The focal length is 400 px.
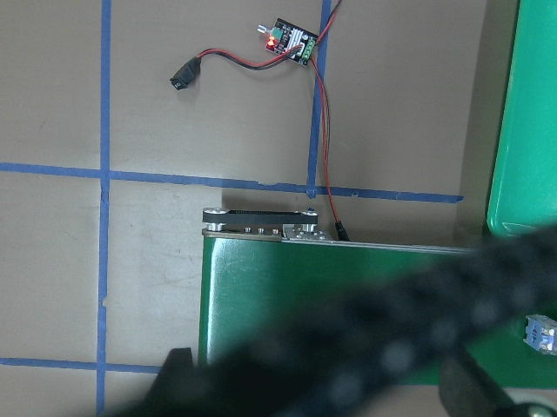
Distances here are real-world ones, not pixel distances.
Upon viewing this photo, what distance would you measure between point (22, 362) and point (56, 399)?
0.062m

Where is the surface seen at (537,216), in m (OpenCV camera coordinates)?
(0.314, 0.008, 0.493)

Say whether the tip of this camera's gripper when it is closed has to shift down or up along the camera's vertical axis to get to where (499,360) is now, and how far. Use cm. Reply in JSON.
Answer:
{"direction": "down", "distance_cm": 10.8}

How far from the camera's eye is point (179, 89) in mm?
448

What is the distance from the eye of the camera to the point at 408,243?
1.615ft

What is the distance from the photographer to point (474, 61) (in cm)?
46.5

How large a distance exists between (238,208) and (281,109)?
0.409 feet

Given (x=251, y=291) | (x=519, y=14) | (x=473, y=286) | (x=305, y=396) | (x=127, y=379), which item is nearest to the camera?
(x=305, y=396)

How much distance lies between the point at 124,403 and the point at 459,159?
1.673 feet

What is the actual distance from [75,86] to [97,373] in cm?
34.5

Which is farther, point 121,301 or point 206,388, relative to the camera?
point 121,301

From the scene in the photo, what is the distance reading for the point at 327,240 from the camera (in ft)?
1.390

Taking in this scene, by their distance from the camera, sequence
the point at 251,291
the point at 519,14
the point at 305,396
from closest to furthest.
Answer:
the point at 305,396
the point at 251,291
the point at 519,14

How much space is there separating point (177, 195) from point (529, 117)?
0.425 metres

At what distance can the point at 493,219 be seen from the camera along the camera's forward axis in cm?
47.0

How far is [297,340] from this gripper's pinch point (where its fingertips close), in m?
0.036

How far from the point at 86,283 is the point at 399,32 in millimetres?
468

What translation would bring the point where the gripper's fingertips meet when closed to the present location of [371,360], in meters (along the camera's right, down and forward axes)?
(0.016, -0.010, -0.033)

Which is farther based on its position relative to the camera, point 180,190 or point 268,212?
point 180,190

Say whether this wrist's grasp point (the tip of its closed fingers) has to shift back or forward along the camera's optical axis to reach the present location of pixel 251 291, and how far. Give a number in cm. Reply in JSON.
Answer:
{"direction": "forward", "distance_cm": 25.7}

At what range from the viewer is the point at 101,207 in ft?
1.545

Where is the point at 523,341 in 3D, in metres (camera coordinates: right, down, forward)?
(0.265, 0.144, 0.439)

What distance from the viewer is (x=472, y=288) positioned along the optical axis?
155 millimetres

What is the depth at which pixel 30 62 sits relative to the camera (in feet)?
1.460

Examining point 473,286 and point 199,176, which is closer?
point 473,286

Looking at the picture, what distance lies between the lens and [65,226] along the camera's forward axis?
0.472m

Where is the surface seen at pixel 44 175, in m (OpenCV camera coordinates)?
(-0.271, -0.039, 0.463)
